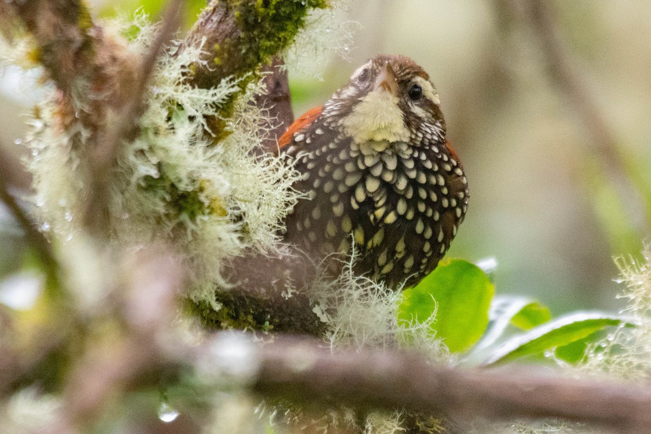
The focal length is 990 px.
### how far between the green leaf @ (554, 335) and point (116, 89)
Roughly 0.172 m

### Find the depth of the green leaf @ (554, 335).
Roughly 0.326 m

### Distance between point (192, 246) and point (417, 130) please
Roughly 0.086 m

